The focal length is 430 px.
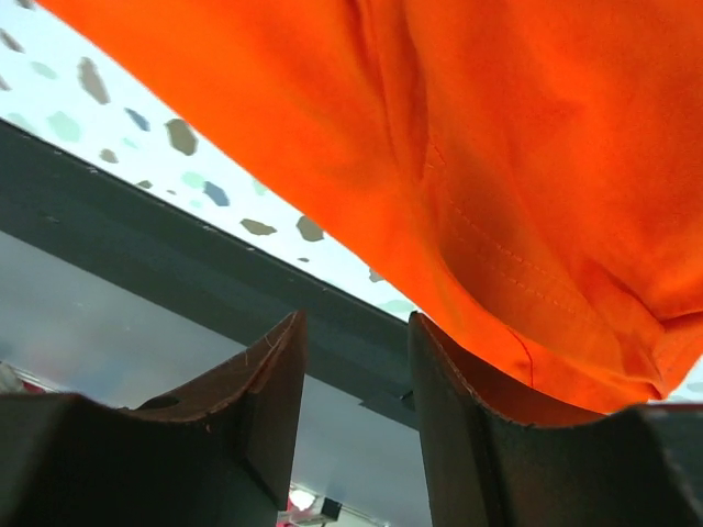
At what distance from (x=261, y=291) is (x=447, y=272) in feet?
0.422

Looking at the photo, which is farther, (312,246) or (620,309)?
(312,246)

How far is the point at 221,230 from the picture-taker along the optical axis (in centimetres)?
23.3

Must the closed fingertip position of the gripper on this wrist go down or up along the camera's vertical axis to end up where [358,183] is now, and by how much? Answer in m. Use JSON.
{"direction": "up", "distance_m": 0.052}

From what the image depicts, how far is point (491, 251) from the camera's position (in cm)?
17.2

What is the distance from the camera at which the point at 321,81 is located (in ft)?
0.478

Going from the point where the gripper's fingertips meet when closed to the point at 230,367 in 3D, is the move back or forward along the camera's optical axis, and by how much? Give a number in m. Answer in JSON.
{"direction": "back", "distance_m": 0.055}

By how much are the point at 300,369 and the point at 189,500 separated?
7.5cm

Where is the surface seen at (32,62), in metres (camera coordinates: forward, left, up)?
(0.182, 0.140, 0.089)

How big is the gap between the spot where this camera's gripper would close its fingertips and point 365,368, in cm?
15.9

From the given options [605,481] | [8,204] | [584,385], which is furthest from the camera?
[8,204]

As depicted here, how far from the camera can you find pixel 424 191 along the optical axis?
0.165 m

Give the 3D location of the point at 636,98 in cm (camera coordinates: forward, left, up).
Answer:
(12.3, -8.0, 5.0)

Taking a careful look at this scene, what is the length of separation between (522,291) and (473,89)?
0.279 feet

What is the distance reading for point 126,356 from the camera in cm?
41.3

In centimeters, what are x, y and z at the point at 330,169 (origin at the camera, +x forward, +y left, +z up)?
(17.1, 1.2, 4.0)

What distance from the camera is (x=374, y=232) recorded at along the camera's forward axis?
0.192m

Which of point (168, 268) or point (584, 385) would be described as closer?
point (584, 385)

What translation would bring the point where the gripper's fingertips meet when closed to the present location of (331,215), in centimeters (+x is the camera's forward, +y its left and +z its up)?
(4.2, 1.2, 4.2)

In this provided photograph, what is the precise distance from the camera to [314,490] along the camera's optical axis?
0.648 meters

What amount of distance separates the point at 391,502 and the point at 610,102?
1.820ft

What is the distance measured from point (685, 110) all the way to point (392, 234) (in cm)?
10.8

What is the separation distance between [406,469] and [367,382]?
17.7 centimetres

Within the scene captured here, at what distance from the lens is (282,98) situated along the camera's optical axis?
152mm

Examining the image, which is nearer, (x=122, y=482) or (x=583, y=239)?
(x=122, y=482)

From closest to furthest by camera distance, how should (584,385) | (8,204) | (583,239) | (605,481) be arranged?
(605,481)
(583,239)
(584,385)
(8,204)

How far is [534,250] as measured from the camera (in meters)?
0.168
